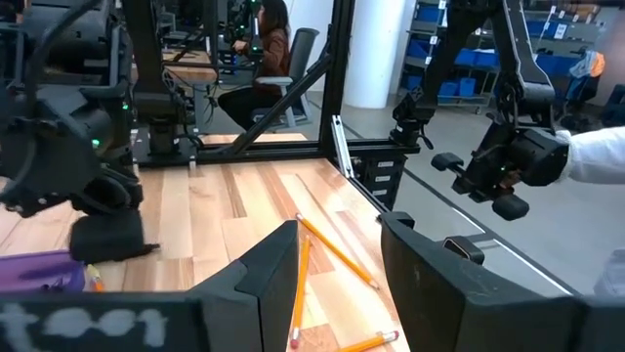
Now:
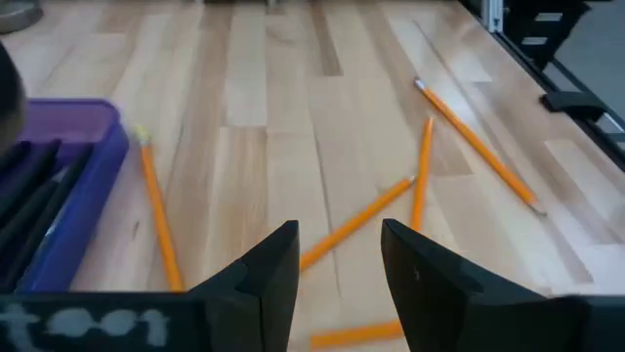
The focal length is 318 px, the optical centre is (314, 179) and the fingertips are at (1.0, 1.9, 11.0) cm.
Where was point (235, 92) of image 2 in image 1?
[168, 236]
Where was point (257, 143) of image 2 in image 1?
[186, 268]
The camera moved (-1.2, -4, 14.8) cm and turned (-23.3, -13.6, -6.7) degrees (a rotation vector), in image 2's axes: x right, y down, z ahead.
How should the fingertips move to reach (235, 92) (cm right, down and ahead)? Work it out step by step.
In image 1: (168, 236)
Lens distortion: small, but the point shifts too little to triangulate reliably
Estimated depth ~ 32.9 cm
Right of the camera = (x - centre x) * depth / focal length = (235 - 314) * 32.9 / 318 = -8.2 cm
Down from the camera = (y - centre y) * depth / focal length = (92 - 179) * 32.9 / 318 = -9.0 cm
Offset = (right, down, depth) - fingertips = (-8.2, -9.0, 32.9) - (1.0, 1.9, 11.0) = (-9.2, -10.9, 21.9) cm
Would closing now pinch that exact spot? no
